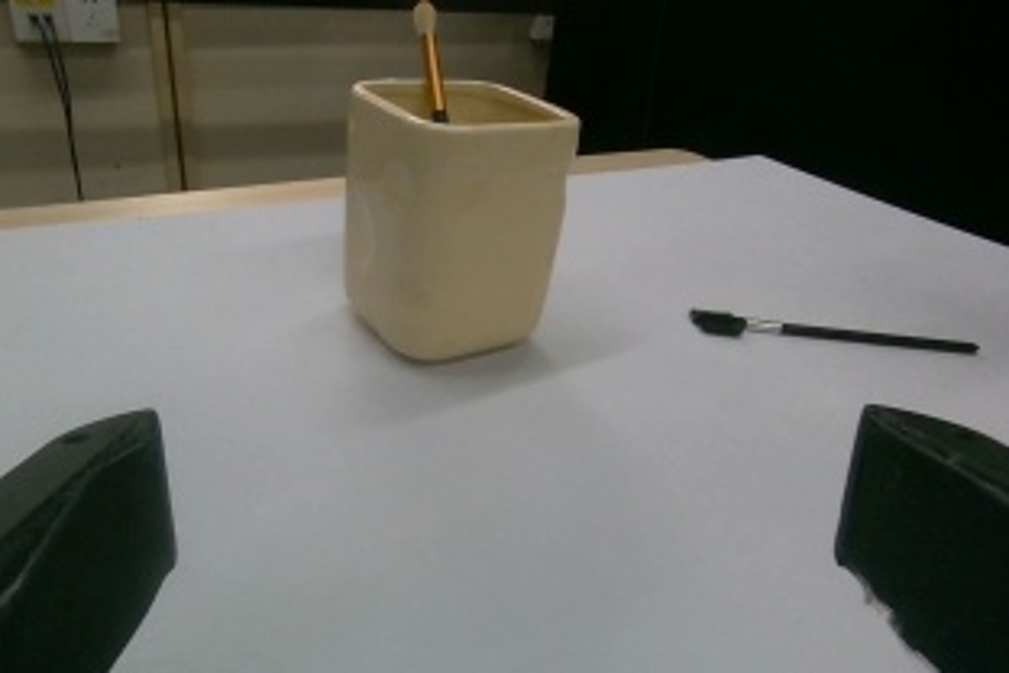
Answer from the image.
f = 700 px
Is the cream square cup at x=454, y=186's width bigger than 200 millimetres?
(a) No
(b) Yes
(a) No
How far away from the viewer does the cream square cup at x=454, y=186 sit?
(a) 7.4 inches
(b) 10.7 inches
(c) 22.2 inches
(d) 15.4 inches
(b) 10.7 inches
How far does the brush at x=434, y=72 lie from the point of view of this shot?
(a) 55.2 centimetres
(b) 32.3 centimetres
(b) 32.3 centimetres
